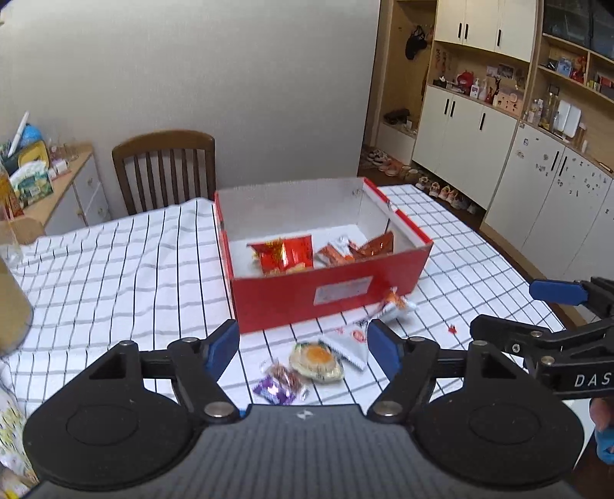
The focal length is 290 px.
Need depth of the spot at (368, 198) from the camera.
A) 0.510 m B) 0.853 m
A) 0.510 m
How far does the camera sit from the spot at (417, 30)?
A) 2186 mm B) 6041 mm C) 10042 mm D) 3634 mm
A) 2186 mm
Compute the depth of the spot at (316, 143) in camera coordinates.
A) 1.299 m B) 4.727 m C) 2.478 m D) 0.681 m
A) 1.299 m
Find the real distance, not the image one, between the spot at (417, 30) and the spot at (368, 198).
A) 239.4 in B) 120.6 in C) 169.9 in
B) 120.6 in
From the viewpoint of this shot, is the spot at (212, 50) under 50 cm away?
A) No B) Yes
A) No
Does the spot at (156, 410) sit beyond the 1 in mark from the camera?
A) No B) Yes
B) Yes
